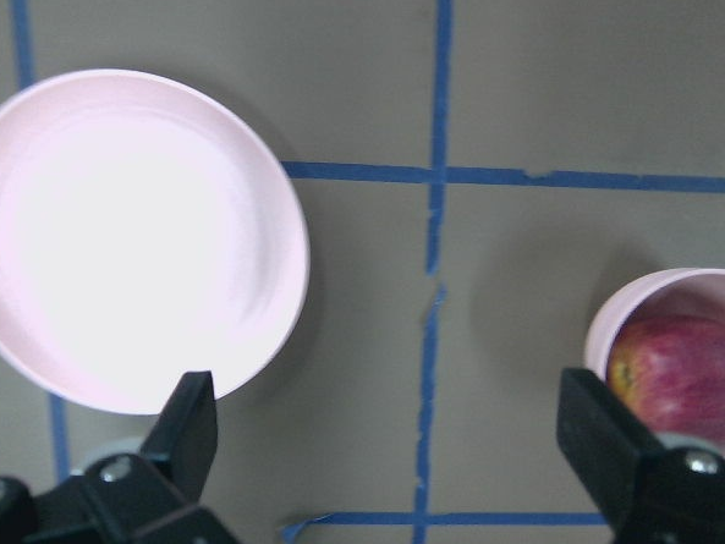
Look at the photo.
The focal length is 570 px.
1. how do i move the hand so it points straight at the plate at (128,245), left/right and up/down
0.143 meters to the left / 0.003 meters up
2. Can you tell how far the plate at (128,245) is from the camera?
approx. 0.340 meters
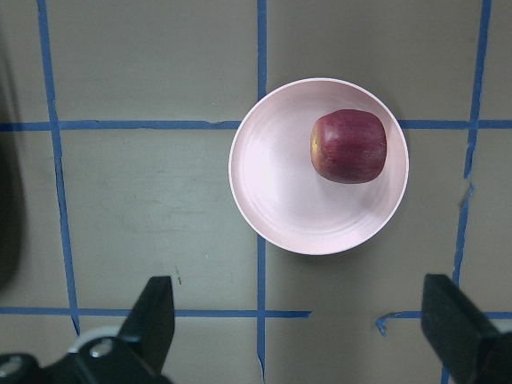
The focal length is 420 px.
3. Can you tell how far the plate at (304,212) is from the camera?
approx. 0.485 meters
